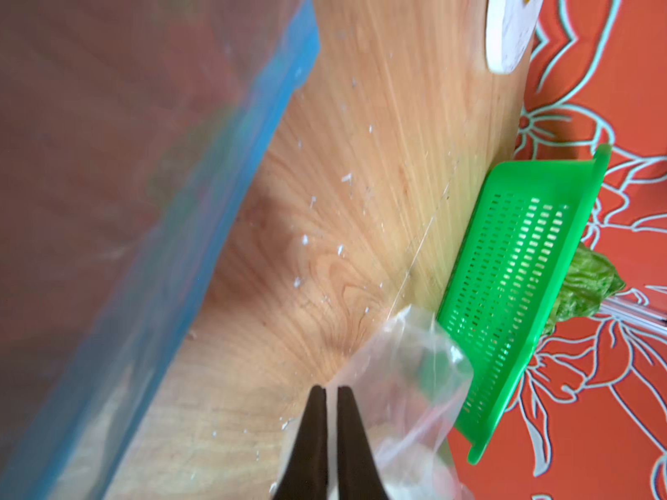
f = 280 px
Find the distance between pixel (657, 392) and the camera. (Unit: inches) 23 inches
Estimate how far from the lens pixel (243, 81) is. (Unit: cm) 7 centimeters
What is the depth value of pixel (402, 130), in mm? 143 millimeters
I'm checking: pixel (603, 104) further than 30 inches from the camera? nope
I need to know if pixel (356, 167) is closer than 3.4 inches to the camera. nope
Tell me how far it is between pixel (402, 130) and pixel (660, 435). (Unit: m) 0.84 meters
